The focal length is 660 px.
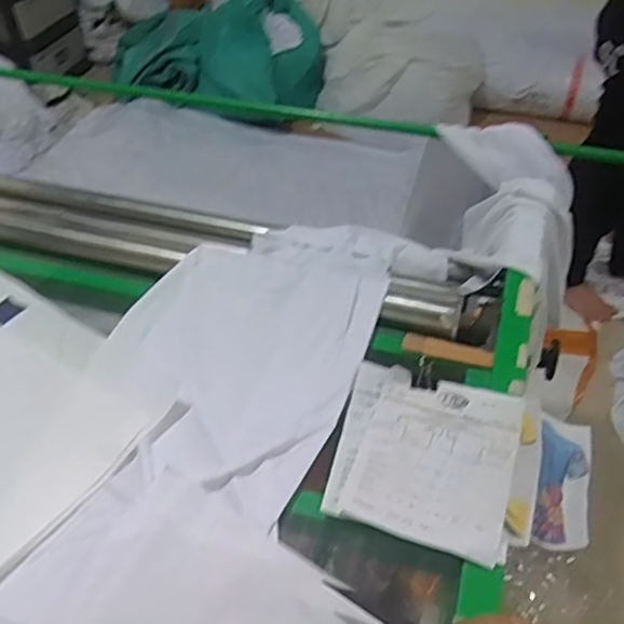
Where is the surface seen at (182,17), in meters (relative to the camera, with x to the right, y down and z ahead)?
(-0.502, -1.146, 2.560)

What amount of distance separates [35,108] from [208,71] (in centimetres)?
65.9

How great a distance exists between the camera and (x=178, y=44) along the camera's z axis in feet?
7.90

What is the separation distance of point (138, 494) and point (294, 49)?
82.74 inches

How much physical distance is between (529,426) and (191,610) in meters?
0.41

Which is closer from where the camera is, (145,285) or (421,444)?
(421,444)

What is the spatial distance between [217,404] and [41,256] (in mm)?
418

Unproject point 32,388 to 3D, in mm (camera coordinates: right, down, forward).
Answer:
(-341, 93, 803)

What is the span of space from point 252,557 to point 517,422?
1.107 ft

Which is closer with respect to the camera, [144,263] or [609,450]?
[144,263]

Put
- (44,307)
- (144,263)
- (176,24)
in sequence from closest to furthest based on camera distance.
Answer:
(44,307)
(144,263)
(176,24)

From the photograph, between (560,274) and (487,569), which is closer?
(487,569)

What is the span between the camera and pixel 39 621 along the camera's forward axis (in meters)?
0.59

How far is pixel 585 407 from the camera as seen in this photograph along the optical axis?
1.81 meters

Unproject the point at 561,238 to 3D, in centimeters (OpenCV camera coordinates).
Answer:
(40.0, -11.8, 105.3)

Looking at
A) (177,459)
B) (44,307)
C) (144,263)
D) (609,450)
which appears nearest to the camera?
(177,459)

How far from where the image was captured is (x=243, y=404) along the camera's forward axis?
77.2cm

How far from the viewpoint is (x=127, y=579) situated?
0.61 m

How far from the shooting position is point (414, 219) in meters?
1.29

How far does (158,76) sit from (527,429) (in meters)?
2.22

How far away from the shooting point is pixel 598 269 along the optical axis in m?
2.12

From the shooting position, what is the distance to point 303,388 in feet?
2.57

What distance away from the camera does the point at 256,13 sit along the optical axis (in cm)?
230.6
